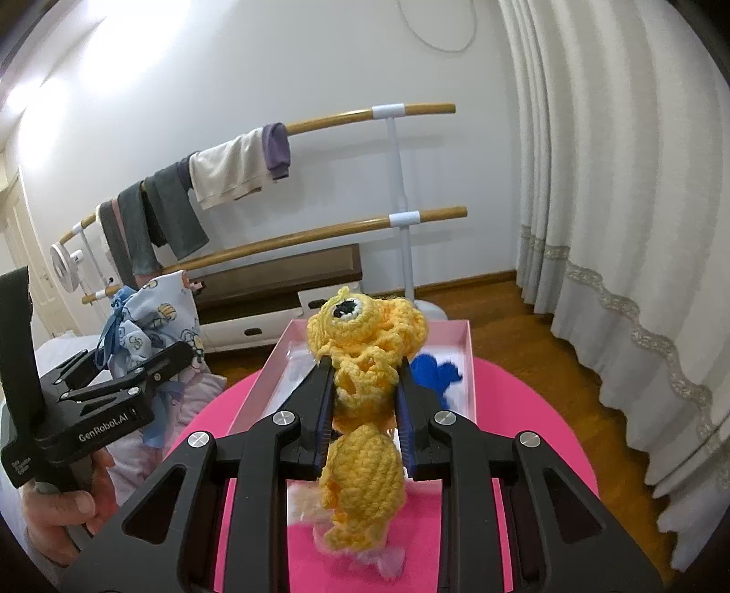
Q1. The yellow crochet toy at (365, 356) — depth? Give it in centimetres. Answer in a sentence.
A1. The depth is 10.3 cm.

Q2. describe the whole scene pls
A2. A black two-jaw gripper holds a yellow crocheted toy over a pink box on a round pink table. Behind it, clothes hang on a two-bar wooden rail along a white wall, with a pale curtain on the right and a wood floor. On the left, a hand holds another black gripper near a light patterned cloth.

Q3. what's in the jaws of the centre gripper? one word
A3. Toy

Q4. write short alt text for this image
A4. A black gripper works above a round pink table in a room with clothes hung on wooden rails.

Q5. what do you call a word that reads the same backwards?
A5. A palindrome

